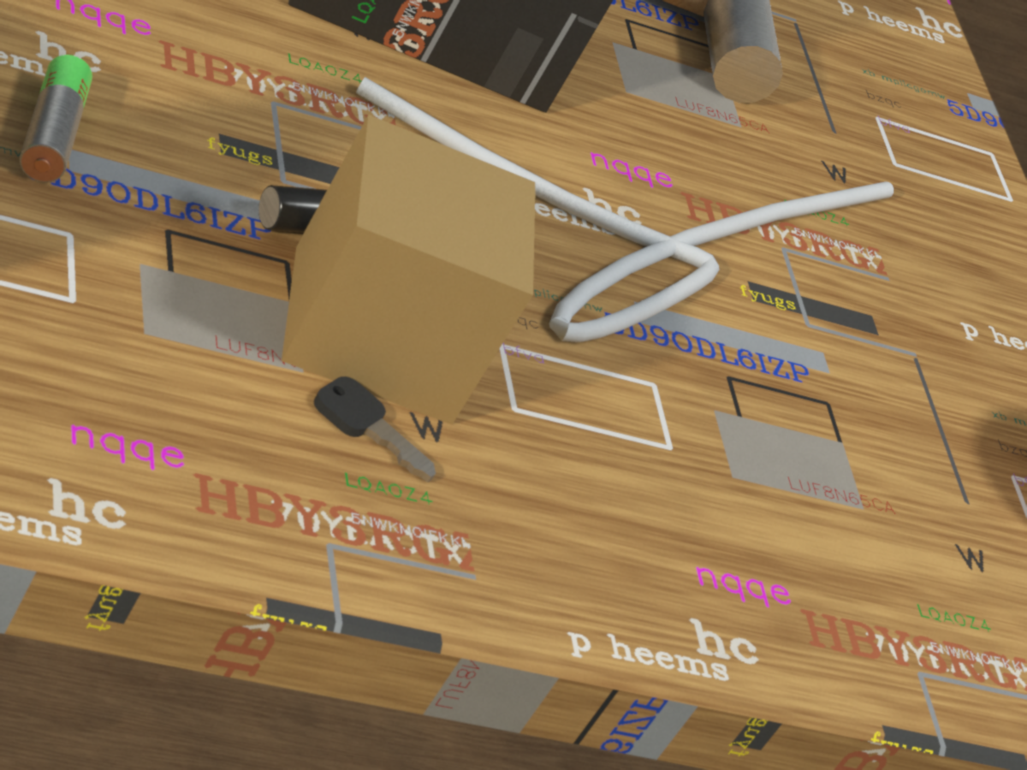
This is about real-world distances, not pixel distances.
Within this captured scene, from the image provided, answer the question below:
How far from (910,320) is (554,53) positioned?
164mm

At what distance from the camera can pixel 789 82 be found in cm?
107.6

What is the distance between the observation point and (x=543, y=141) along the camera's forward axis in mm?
963

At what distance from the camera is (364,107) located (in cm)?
92.7

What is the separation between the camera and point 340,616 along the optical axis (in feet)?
2.442

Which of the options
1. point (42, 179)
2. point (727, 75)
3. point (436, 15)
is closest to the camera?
point (42, 179)

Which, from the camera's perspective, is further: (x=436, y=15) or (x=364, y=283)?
(x=436, y=15)

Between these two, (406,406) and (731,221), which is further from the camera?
(731,221)

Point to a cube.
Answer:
(412, 270)

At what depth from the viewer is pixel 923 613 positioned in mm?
866

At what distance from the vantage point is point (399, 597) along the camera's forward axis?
0.760 m

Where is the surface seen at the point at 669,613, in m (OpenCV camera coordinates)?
(0.047, 0.069, 0.809)

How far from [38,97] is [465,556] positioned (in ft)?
0.651

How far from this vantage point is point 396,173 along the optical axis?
2.642 feet

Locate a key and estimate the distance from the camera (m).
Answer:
(369,421), 0.803 m

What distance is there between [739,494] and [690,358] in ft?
0.204

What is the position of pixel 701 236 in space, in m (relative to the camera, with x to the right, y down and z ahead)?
(0.067, -0.053, 0.955)

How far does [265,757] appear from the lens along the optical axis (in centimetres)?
200.8

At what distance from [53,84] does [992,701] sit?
0.352m
